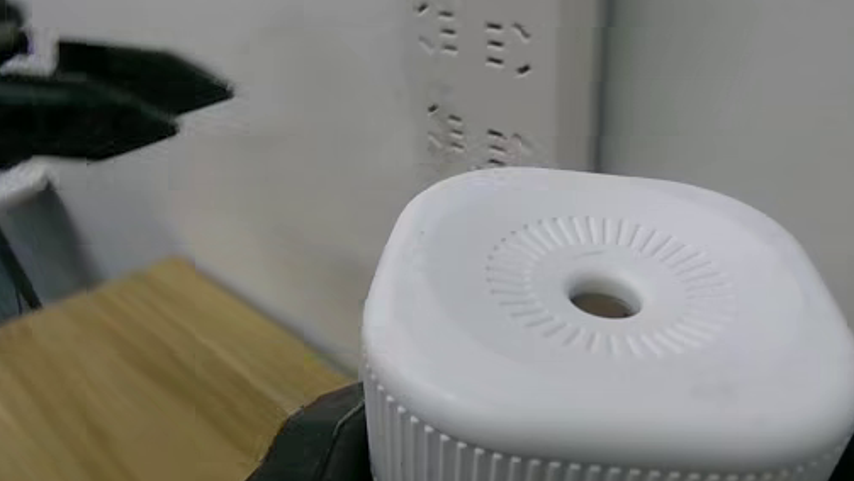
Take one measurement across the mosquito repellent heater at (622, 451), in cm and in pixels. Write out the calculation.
Physical size ≈ 5.0 cm
Opposite edges: (369, 451), (844, 451)
Apparent size = 844 − 369 = 475 px
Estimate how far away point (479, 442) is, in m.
0.061
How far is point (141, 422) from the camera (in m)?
0.495
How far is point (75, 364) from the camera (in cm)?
54.8
